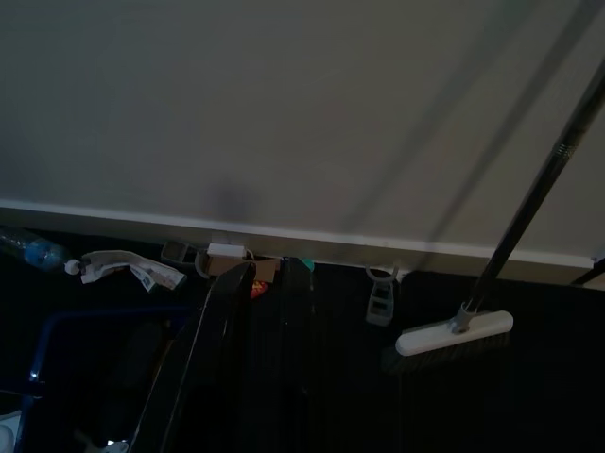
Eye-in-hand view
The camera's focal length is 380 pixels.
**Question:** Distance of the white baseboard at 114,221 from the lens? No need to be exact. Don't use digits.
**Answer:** Eight hundred two millimetres.

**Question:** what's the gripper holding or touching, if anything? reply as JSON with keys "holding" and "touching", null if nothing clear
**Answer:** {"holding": null, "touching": null}

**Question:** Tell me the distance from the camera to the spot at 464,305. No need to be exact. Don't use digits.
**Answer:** Six hundred twenty-one millimetres.

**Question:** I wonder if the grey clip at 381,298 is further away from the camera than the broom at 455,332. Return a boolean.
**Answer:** True

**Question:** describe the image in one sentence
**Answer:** A dim view of a dark floor along a pale wall, with a broom on the right, a plastic bottle, crumpled wrapper and other small items near the baseboard, a dark blue bin at lower left, and black gripper fingers in the foreground.

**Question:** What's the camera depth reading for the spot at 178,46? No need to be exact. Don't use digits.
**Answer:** Four hundred thirty-four millimetres.

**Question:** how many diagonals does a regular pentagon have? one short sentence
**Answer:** A regular pentagon has five diagonals.

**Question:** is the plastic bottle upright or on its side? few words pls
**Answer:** on its side

